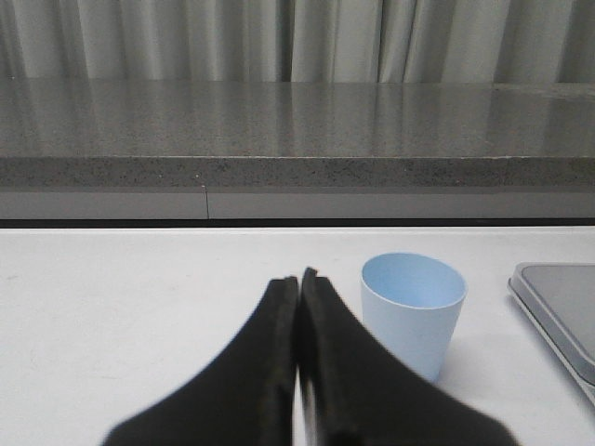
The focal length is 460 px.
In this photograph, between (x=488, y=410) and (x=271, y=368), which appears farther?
(x=488, y=410)

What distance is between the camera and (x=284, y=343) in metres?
0.08

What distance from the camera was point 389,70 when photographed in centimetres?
112.0

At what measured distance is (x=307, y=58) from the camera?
43.24 inches

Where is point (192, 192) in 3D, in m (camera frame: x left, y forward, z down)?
(0.125, 0.546, -0.014)

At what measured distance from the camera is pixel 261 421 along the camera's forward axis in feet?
0.18

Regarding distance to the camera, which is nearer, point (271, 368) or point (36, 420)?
point (271, 368)

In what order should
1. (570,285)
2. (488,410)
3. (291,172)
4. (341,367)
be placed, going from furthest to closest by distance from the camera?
(291,172), (570,285), (488,410), (341,367)

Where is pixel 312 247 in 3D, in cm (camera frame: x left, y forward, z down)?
(-1.7, 52.8, 5.0)

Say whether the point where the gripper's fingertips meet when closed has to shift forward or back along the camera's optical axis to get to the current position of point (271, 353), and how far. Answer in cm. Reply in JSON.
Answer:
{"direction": "back", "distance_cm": 3.8}

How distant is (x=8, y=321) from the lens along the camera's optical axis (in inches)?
15.52

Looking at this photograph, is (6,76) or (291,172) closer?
(291,172)

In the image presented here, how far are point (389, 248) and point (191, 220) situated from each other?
0.24 metres

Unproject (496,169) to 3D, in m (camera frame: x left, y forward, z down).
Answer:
(-0.236, 0.548, -0.041)

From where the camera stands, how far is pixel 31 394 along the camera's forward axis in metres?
0.32

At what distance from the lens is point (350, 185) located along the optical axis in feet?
1.80

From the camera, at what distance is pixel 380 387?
6.5cm

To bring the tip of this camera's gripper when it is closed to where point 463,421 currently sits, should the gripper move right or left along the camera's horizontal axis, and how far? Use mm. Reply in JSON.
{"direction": "right", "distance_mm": 20}

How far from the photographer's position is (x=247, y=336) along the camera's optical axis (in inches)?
3.33

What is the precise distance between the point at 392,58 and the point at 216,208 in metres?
0.73

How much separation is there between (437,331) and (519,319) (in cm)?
14.5

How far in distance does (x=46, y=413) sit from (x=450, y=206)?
0.47m

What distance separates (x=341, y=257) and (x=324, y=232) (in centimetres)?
6.2

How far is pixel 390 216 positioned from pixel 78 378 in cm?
38.5

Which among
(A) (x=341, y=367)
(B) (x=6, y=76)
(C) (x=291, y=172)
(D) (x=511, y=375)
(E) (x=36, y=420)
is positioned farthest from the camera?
(B) (x=6, y=76)

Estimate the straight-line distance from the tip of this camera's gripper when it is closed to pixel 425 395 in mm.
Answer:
56

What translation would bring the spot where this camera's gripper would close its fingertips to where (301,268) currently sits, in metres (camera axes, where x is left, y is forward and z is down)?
(-0.004, 0.371, 0.035)
